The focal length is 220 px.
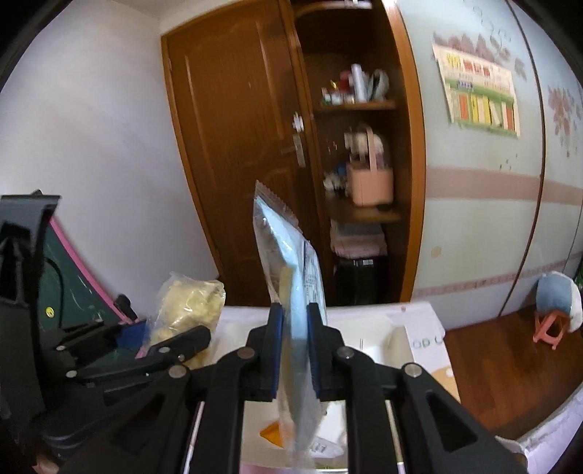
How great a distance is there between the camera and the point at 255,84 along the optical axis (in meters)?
1.037

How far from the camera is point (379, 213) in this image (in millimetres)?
802

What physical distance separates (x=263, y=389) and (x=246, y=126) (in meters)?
1.407

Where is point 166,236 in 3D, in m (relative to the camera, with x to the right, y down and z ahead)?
(-0.760, -0.087, 1.190)

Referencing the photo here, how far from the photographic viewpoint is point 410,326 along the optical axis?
0.401 metres

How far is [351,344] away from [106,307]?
0.737 metres

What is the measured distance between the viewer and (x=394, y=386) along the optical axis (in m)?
0.062

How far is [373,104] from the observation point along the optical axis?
57.1 cm

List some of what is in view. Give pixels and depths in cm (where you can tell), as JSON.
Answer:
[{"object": "blue-and-clear snack packet", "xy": [291, 263]}, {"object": "white bin", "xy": [364, 325], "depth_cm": 35.4}]

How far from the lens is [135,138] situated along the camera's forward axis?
0.873m

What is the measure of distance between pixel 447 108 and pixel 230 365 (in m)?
0.843

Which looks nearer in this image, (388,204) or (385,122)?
(385,122)

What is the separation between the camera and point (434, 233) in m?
0.725

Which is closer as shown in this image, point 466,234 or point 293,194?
point 466,234

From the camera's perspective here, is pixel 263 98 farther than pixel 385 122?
Yes

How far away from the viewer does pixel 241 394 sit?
0.199ft

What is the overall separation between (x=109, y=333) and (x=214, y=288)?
0.095m

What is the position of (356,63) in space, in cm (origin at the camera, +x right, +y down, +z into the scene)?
(34.8, -101.7, 85.6)
